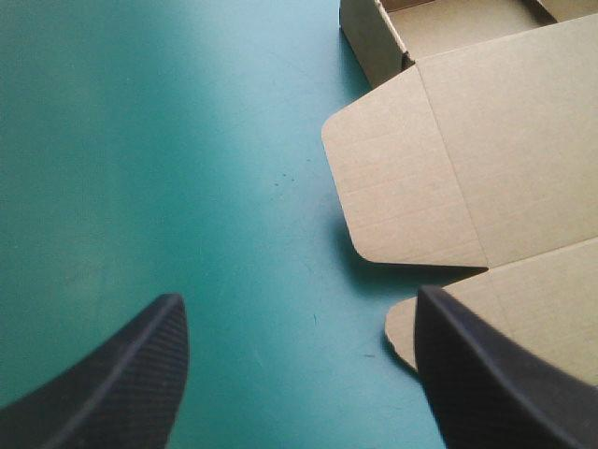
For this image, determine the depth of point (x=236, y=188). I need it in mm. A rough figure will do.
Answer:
~461 millimeters
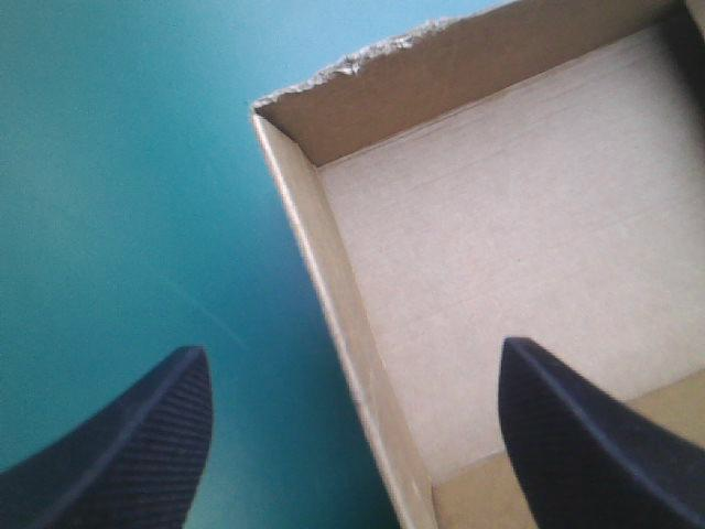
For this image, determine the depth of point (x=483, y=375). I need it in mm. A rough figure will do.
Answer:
~285 millimeters
